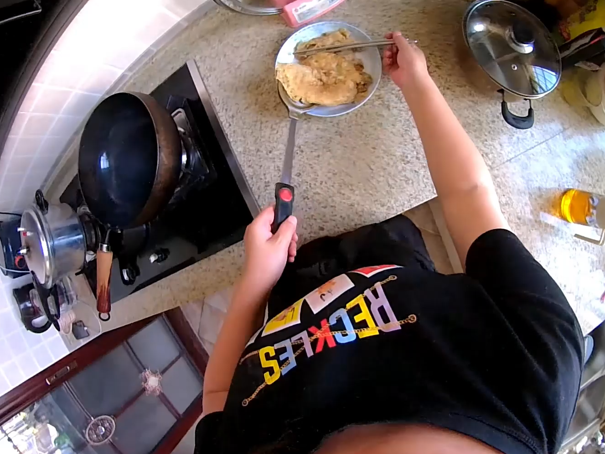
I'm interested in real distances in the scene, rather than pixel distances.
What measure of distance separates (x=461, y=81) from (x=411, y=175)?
0.22 metres

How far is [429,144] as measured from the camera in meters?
0.37

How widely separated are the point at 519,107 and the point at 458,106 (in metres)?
0.15

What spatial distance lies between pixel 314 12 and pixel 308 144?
0.969ft

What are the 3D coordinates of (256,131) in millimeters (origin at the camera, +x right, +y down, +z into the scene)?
(-96, -197, 558)

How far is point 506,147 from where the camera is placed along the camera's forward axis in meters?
0.44

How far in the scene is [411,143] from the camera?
490 mm

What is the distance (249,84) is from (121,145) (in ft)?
1.03

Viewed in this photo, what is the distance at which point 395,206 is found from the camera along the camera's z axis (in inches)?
20.62

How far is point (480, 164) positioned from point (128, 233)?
0.97 meters

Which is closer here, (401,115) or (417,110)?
(417,110)

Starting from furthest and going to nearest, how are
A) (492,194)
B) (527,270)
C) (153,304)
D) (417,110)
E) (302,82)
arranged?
(153,304) → (302,82) → (417,110) → (492,194) → (527,270)

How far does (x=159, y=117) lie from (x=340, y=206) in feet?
1.25

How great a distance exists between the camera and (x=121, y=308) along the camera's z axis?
2.582 ft

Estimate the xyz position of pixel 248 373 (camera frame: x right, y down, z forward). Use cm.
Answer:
(-5.0, 13.4, 23.0)

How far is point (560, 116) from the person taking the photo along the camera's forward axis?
383 mm

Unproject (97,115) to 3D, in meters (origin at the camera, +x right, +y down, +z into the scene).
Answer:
(-0.483, -0.253, 0.489)

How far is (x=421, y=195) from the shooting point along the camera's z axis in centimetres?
50.3

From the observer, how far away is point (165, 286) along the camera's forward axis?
0.69m

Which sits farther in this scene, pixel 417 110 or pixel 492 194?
pixel 417 110

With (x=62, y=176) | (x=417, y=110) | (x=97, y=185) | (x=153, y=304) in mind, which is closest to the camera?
(x=417, y=110)

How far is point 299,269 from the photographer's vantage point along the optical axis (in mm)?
411

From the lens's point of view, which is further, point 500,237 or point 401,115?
point 401,115
